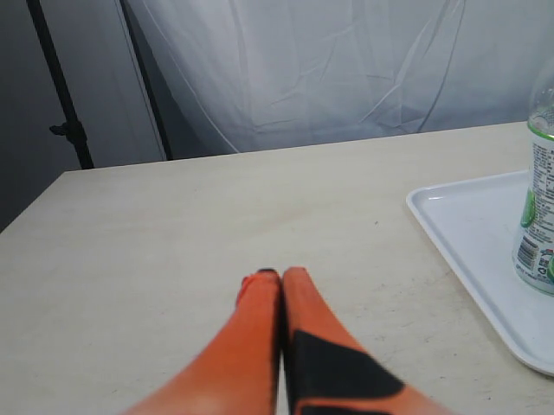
Measured from the camera, point x=16, y=95 is 1063 mm away.
Checking point x=379, y=220 against point x=428, y=310, the farther from the camera turns out to be point x=379, y=220.
Point x=408, y=86 has a depth from the camera of 777 mm.
Point x=272, y=264 sits deeper in the scene than point x=455, y=360, by 131 mm.
Point x=31, y=161 appears at a camera distance of 1153 mm.
The distance separating point x=455, y=360 and point x=31, y=161 is roughly 1161 mm.
Straight-line distance, point x=379, y=220 to point x=408, y=86: 369 mm.
